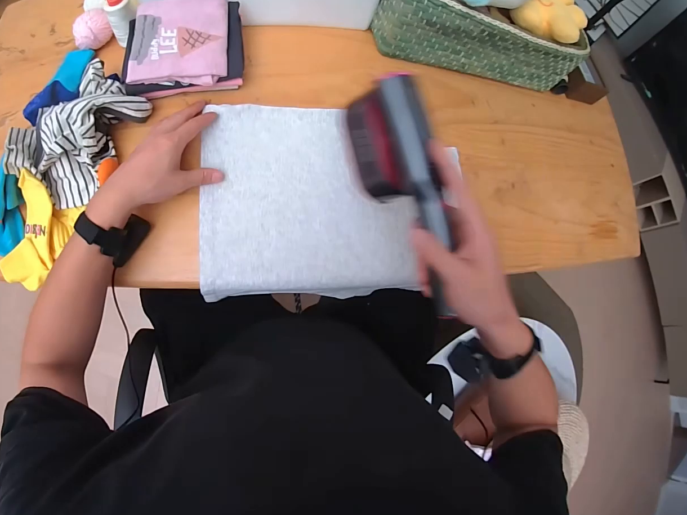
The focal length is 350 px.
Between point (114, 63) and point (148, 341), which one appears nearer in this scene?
point (114, 63)

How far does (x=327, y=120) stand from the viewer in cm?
47.3

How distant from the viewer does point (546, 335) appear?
96.9cm

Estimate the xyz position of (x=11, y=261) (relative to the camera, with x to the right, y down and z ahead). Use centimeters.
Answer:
(-45.7, 1.7, 31.9)

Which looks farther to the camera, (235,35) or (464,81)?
(464,81)

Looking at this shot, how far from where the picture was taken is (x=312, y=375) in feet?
1.304

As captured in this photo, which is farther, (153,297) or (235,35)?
(153,297)

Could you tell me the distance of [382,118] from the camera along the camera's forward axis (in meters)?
0.318

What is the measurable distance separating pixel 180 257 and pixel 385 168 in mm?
282

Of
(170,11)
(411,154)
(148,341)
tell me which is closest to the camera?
(411,154)

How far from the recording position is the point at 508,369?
0.338 meters

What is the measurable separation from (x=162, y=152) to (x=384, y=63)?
1.225 feet

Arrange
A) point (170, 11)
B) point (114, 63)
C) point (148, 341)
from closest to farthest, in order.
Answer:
point (170, 11) < point (114, 63) < point (148, 341)

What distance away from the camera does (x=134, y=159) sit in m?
0.333

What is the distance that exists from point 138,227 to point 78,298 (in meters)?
0.124

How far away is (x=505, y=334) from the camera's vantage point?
1.004ft

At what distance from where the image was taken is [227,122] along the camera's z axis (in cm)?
43.9

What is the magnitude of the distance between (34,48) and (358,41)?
2.029 ft

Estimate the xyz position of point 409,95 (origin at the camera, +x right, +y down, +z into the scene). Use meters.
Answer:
(0.071, -0.154, 0.309)

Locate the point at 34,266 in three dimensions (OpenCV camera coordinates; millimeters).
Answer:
(-421, 21, 339)

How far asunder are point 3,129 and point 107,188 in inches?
13.28

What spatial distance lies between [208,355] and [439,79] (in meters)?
0.586

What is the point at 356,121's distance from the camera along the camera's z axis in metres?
0.340
